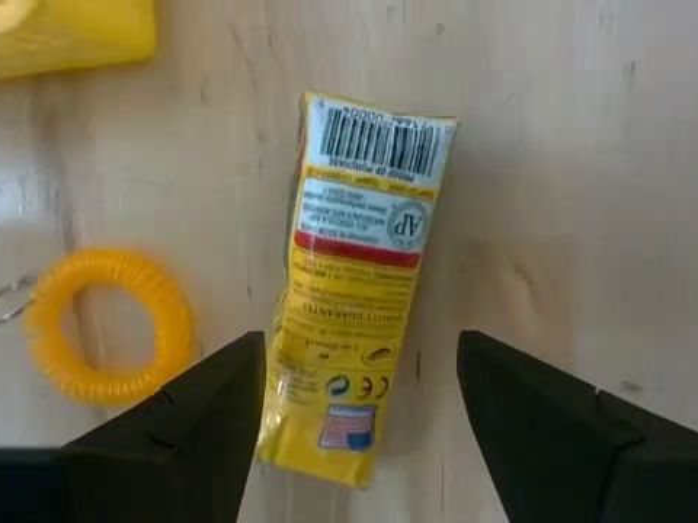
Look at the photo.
> I'd like to know the width of the yellow packet. Give it in centimeters. Reply in plain English.
Maybe 2.8 centimetres.
> Find the distance between the yellow packet at x=372, y=151 and the yellow basket at x=5, y=38. Give it in centimeters. Reply in plain English.
~9.1 centimetres
> How long would the yellow packet be if I held it up to a ruler? Give it in centimeters. Reply in plain English.
8.5 centimetres end to end.
